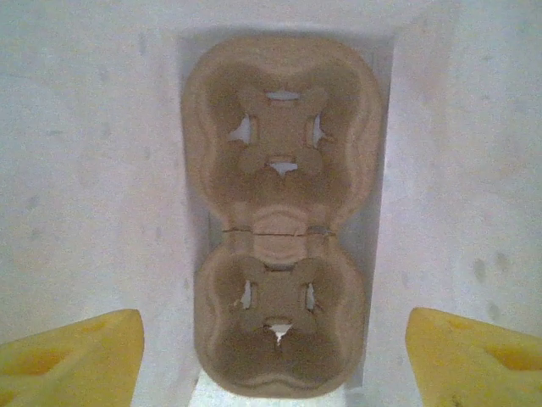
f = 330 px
true distance the point at <124, 389> to the point at <57, 353> ... 0.022 metres
depth to the point at <197, 189> ... 0.185 metres
3D distance between the point at <116, 386> and the point at <197, 189> ... 0.118 metres
range the point at <126, 387> to the point at <80, 347> ... 0.023 metres
depth reading for the point at <124, 389> ... 0.083 metres
the point at <80, 347> depth ... 0.069 metres
the point at <116, 386> camera depth ... 0.079 metres
the point at <126, 387> distance from viewpoint ... 0.084 metres
